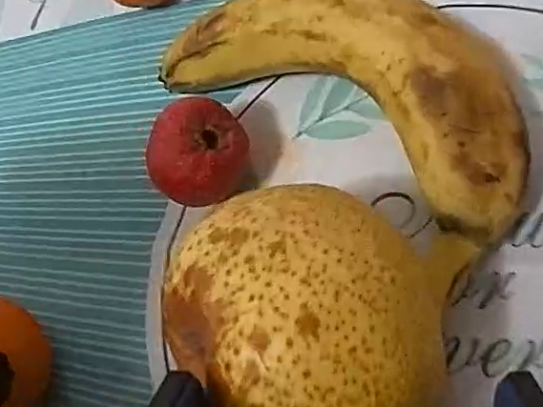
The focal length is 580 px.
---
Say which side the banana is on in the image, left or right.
Right.

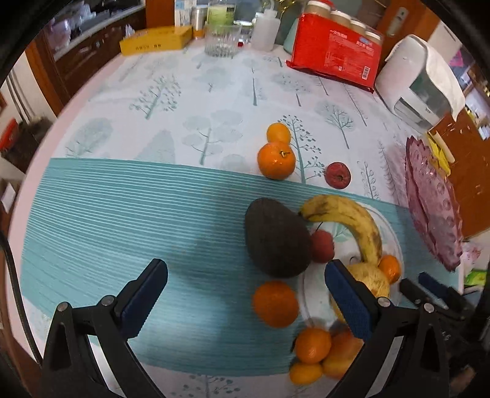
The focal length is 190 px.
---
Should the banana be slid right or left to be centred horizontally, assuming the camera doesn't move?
Left.

